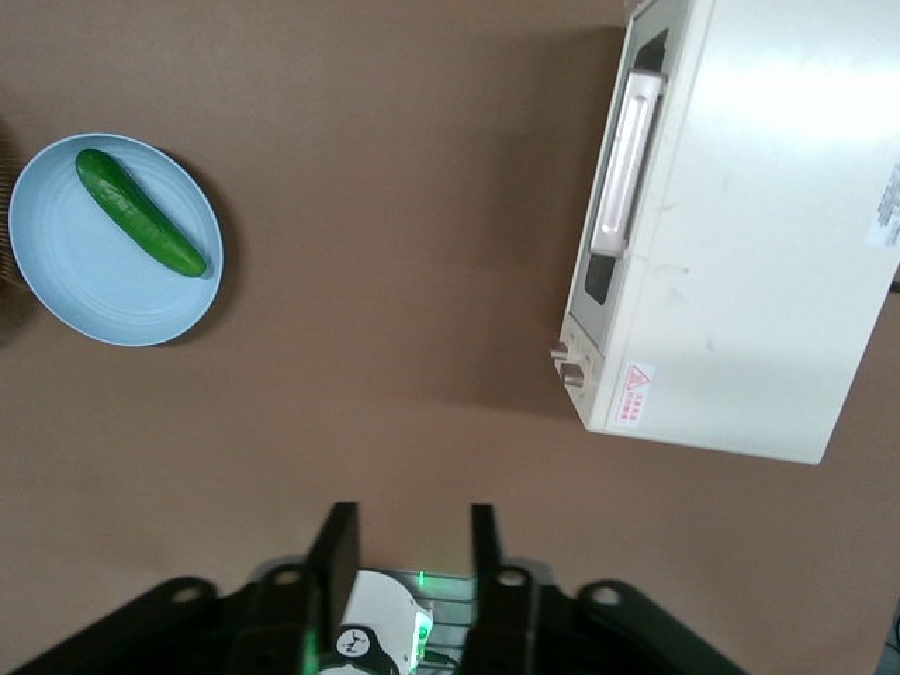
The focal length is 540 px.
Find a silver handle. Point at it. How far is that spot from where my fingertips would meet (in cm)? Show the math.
Where the fingertips would meet: pixel (422, 524), depth ≈ 15.5 cm
Silver handle: pixel (644, 85), depth ≈ 38.4 cm
Ahead = object depth - fingertip depth = 38.4 - 15.5 = 22.9 cm
Right of the fingertips ≈ 14.4 cm
Down from the fingertips ≈ -23.4 cm
Straight-line distance = √(ahead² + right² + down²) = √(22.9² + 14.4² + (-23.4)²) = 35.8 cm
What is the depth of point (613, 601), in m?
0.097
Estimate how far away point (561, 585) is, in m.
0.733
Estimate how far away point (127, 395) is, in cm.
65.2
